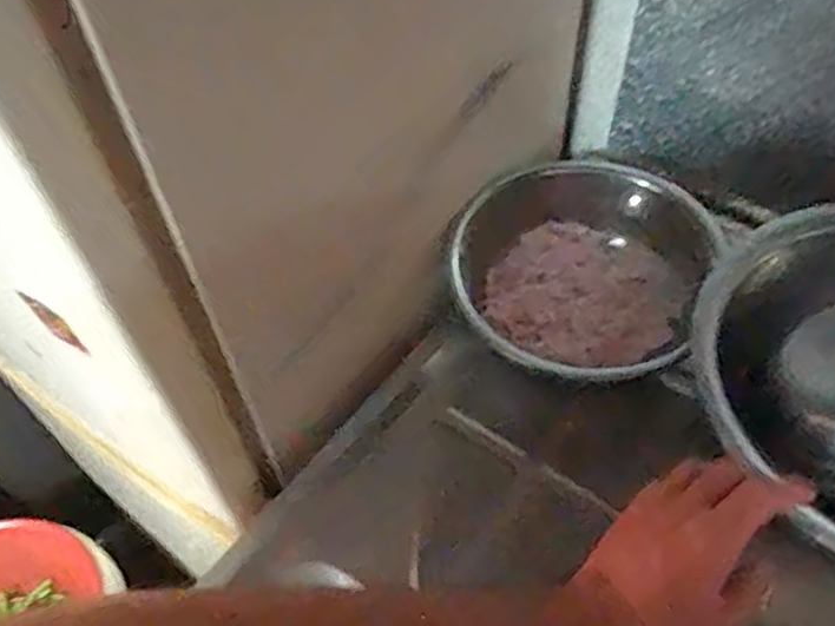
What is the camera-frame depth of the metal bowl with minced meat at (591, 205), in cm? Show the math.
Edges: (446, 245), (727, 245)
Actual span across the line of sight: about 24.7 cm
Span in pixels = 727 - 446 = 281 px
Focal length: about 750 px
Depth = focal length * actual span / span in pixels = 750 * 24.7 / 281 = 65.9 cm
